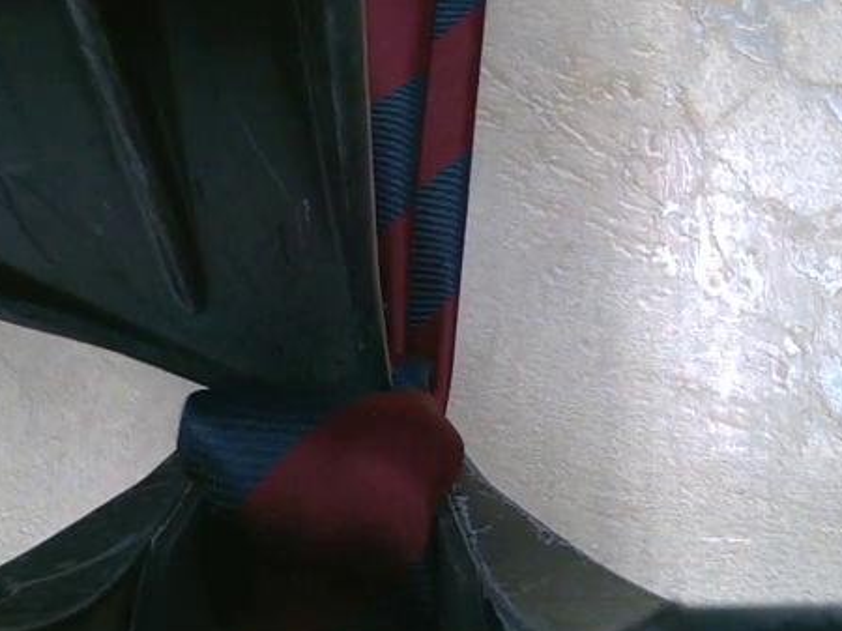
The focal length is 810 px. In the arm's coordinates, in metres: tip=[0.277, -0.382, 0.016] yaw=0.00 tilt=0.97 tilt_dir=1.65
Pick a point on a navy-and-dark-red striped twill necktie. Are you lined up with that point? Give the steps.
Navy-and-dark-red striped twill necktie: at (324, 474)
Spot straight below the gripper: (331, 432)
Offset right in the image ≈ 0.006 m
Offset up in the image ≈ -0.004 m
Image right, in the arm's axes = (cos(yaw), sin(yaw)) = (cos(0.00), sin(0.00)) = (1.000, 0.000)
Image up, in the arm's axes = (-sin(yaw), cos(yaw)) = (0.000, 1.000)
Move = offset right × image right + offset up × image up = 0.006 × (1.000, 0.000) + (-0.004) × (0.000, 1.000) = (0.006, -0.004) m
New position = tip + move = (0.277, -0.382) + (0.006, -0.004) = (0.283, -0.386) m
Length of the move = √(0.006² + (-0.004)²) = 0.007 m
Lined up (within 0.02 m)? 0.007 < 0.02, so yes
